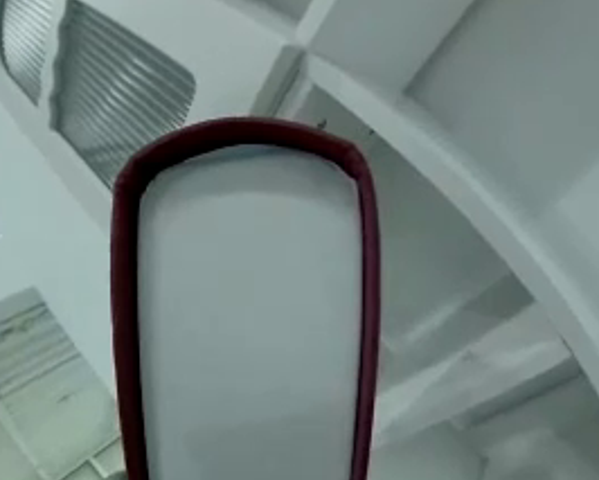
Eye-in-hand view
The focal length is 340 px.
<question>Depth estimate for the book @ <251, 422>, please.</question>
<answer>approximately 2.2 in</answer>
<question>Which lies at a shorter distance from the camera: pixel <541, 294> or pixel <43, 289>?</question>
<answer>pixel <541, 294></answer>
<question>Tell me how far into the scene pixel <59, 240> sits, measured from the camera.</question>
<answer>approximately 45.1 in</answer>
